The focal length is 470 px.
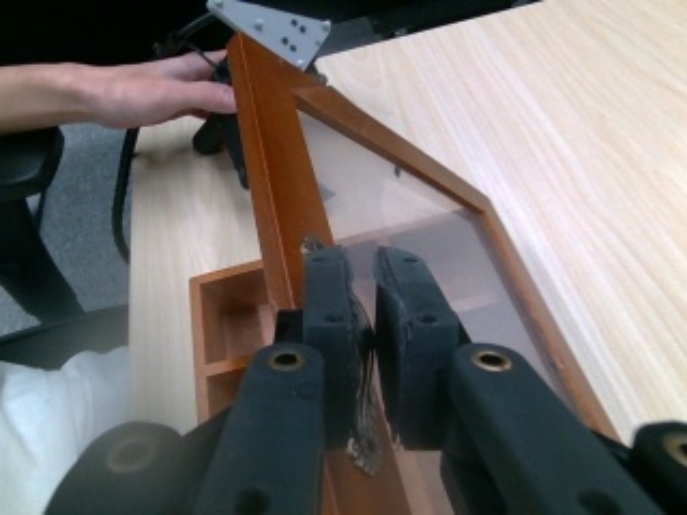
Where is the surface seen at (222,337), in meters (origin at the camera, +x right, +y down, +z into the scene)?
(-0.084, 0.056, 0.319)

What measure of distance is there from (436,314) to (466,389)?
0.052 ft

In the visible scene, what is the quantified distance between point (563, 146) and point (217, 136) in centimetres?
30.0

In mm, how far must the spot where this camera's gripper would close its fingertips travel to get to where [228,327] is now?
238

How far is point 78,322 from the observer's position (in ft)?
1.685

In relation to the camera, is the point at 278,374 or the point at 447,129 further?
the point at 447,129

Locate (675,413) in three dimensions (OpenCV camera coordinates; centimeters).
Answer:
(19.4, 9.1, 28.3)

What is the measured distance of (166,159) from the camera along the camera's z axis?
441 mm

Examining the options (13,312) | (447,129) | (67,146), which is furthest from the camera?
(67,146)

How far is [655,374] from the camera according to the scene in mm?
295

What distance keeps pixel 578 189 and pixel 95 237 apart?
126.5cm

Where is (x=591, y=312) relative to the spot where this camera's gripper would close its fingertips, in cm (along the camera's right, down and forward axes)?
(16.3, 3.0, 20.7)

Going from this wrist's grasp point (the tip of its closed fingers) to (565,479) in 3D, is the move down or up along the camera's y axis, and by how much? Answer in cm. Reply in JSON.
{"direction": "down", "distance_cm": 1.8}

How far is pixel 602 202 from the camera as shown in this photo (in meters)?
0.366

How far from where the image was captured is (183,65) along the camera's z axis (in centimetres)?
34.4

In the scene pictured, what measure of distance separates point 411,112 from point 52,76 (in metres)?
0.301

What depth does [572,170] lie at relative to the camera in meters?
0.385

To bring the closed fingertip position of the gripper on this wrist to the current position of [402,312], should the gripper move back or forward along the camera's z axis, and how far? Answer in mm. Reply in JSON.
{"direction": "back", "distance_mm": 30}

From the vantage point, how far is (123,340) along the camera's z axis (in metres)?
0.493

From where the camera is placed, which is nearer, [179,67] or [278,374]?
[278,374]

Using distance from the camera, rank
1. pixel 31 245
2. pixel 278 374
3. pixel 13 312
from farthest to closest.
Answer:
pixel 13 312
pixel 31 245
pixel 278 374

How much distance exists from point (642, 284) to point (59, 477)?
443mm

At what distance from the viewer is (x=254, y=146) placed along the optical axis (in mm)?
170

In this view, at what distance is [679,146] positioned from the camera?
386 millimetres

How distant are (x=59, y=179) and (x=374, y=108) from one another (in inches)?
52.83

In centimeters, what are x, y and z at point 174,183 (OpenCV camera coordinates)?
(-15.6, -6.9, 42.4)

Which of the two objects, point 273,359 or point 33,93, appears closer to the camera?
point 273,359
